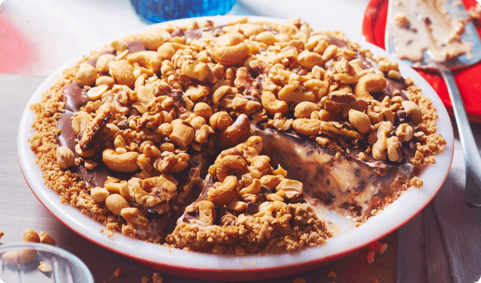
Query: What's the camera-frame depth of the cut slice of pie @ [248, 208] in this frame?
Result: 0.305 metres or so.
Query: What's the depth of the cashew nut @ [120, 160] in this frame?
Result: 0.321 metres or so.
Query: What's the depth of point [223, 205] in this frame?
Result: 0.311 metres or so.
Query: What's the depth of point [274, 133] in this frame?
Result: 0.368 metres or so.
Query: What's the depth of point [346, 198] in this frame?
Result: 0.369 metres or so.
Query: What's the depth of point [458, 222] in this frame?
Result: 0.369 metres or so.
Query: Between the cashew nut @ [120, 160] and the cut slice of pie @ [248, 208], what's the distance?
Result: Close to 0.078 metres.
